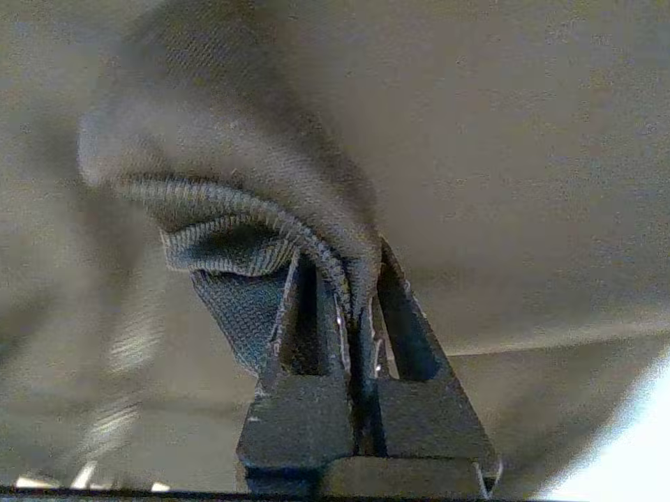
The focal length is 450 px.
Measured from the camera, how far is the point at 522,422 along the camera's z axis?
181mm

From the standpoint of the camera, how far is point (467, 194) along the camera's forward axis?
0.478 feet

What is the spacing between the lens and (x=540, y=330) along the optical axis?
0.165 meters

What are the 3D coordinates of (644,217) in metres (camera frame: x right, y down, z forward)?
(0.096, -0.010, 0.147)

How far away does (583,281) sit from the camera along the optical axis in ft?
0.515

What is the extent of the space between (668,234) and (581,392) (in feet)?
0.231

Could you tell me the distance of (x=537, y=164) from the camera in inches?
5.58

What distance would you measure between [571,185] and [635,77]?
3.3 centimetres

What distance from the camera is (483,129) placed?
0.138 metres

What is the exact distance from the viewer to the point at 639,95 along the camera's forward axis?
0.133m

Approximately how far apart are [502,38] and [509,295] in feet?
0.271

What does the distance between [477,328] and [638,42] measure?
0.099m

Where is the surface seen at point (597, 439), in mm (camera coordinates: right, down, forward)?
(106, 77, 189)

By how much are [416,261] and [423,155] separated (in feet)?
0.120

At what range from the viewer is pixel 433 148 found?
141mm

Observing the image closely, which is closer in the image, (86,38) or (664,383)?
(86,38)

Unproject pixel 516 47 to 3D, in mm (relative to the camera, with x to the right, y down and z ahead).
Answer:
(51, -57, 130)

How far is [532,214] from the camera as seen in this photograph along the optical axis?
148mm
